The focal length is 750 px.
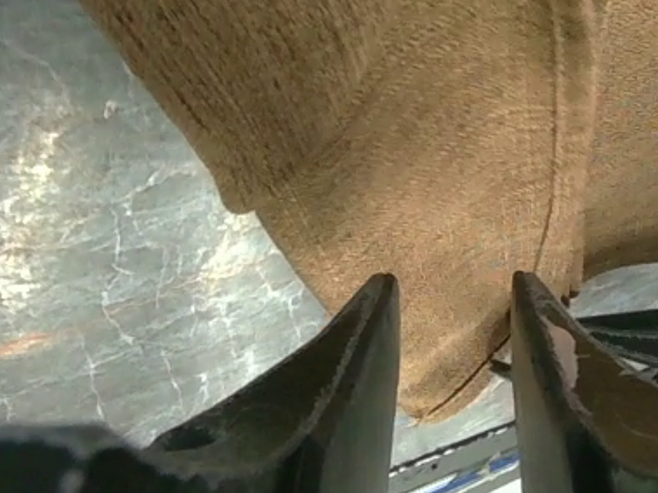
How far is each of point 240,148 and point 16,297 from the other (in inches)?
2.18

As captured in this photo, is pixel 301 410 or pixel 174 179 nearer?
pixel 301 410

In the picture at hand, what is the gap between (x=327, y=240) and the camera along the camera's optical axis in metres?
0.170

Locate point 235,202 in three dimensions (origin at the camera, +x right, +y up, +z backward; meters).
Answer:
(-0.017, 0.009, -0.149)

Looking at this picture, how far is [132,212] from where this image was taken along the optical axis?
0.152 metres

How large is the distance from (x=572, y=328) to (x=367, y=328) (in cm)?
3.0

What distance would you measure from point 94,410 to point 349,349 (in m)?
0.123

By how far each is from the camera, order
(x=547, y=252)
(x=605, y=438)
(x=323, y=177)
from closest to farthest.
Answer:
(x=605, y=438)
(x=323, y=177)
(x=547, y=252)

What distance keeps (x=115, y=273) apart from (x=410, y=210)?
0.066m

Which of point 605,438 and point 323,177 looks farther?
point 323,177

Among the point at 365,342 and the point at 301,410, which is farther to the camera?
the point at 365,342

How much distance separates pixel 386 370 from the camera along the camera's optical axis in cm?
11.5

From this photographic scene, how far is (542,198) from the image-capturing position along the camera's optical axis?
20.1cm

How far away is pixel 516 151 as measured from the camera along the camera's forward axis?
18.0 cm

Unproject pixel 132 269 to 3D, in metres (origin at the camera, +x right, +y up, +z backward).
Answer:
(-0.040, -0.005, -0.166)

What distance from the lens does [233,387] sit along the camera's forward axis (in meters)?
0.231

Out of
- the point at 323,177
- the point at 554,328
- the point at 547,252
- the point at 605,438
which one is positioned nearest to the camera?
the point at 605,438

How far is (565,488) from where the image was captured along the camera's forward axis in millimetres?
69

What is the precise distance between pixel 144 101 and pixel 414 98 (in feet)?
0.170

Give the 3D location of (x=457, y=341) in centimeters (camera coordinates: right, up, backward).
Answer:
(4.3, -3.2, -25.0)

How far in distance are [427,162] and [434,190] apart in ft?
0.039

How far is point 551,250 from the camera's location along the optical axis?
0.744 ft

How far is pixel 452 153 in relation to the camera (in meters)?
0.171
